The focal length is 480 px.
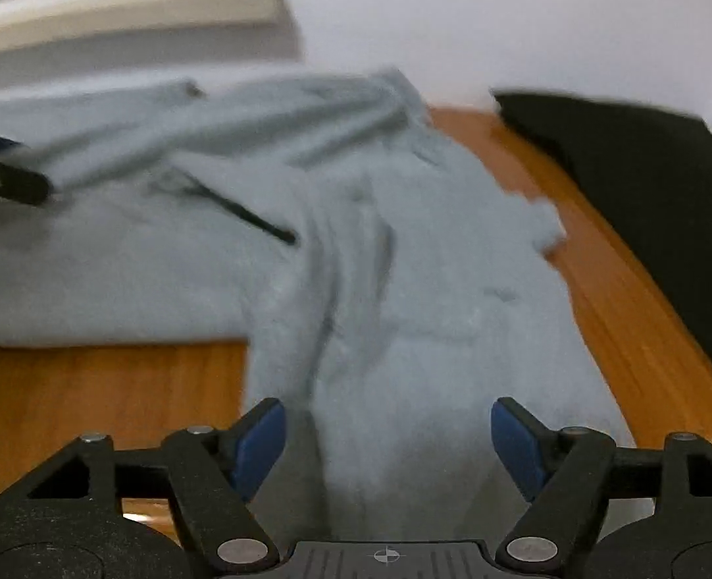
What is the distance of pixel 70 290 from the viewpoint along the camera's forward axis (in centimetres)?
22.7

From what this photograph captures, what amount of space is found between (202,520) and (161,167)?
1.004ft

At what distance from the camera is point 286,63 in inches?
16.92

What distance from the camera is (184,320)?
0.221 meters

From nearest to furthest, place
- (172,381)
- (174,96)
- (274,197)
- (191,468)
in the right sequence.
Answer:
1. (191,468)
2. (172,381)
3. (274,197)
4. (174,96)

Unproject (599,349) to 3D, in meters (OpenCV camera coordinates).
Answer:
(0.126, 0.031, 0.235)

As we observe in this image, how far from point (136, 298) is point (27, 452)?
0.094 m

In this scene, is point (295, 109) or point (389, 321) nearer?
point (389, 321)

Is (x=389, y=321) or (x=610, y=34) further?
(x=610, y=34)

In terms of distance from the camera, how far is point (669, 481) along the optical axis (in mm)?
67

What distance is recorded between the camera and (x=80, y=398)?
0.617ft

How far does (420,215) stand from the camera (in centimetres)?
29.9

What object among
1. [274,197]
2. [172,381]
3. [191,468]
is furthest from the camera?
[274,197]

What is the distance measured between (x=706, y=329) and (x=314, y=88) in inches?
13.48

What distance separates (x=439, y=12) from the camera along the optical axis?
41.6cm

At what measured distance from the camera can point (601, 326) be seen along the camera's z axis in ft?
0.815

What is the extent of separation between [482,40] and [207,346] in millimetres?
403

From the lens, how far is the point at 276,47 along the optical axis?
417 millimetres

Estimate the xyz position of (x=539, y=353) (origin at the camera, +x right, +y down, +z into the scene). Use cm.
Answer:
(8.8, 3.0, 22.6)

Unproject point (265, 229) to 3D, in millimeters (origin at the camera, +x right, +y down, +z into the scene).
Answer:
(-51, -34, 277)

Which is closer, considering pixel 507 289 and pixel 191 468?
pixel 191 468

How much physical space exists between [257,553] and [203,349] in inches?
6.69

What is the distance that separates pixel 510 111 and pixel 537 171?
0.089m
